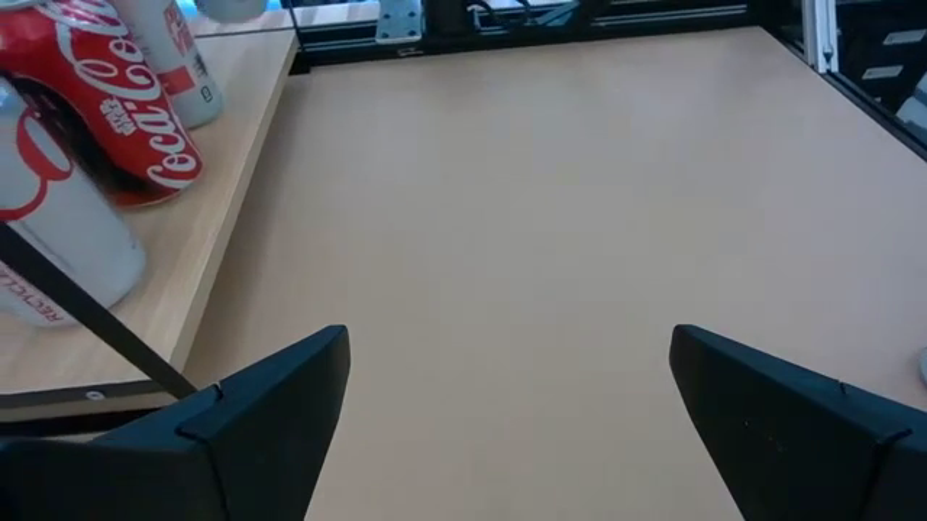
The red can at column 84, row 78 lies to the gripper's left.
The red can at column 84, row 78 has a depth from the camera of 0.23 meters.
In the tool frame, the up-or-down offset from the tool line to the red can at column 84, row 78 is 0.06 meters up.
